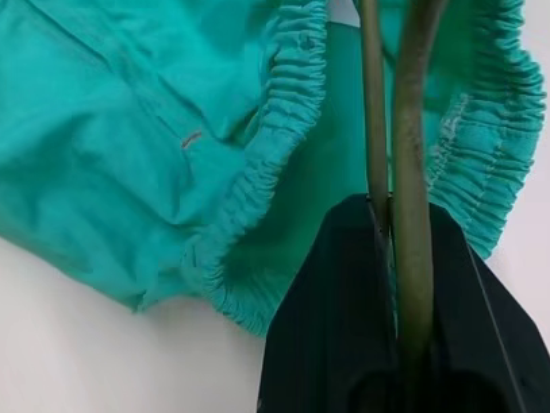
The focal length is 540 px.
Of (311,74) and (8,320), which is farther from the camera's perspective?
(8,320)

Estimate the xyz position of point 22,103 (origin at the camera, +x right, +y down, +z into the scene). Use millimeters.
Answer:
(-60, -25, 131)

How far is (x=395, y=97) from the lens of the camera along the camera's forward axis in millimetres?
65

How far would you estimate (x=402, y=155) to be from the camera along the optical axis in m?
0.066

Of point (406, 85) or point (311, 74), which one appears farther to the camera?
point (311, 74)

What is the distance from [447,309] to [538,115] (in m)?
0.063

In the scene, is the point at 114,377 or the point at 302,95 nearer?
the point at 302,95

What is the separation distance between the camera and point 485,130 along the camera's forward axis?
10.8 cm

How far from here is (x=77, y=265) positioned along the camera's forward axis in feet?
0.438

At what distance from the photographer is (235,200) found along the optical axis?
3.81 inches

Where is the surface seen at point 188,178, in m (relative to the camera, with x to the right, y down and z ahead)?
(-0.021, -0.007, 0.135)

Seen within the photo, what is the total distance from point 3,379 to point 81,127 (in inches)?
2.66

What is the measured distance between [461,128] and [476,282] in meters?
0.052

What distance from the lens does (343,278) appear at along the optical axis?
6.7cm

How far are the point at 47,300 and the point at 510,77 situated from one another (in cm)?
12.5

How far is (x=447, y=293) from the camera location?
2.55 inches

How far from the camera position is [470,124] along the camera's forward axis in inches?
4.29
